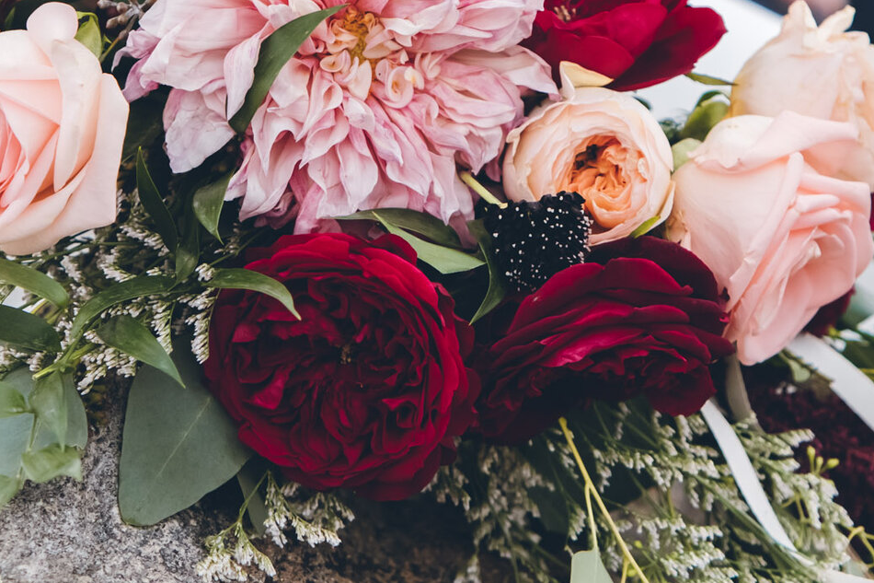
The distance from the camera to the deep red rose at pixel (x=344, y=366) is 55.3 centimeters.
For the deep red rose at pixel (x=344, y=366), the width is 8.4 centimeters.
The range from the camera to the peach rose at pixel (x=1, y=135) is 52.7 centimeters.
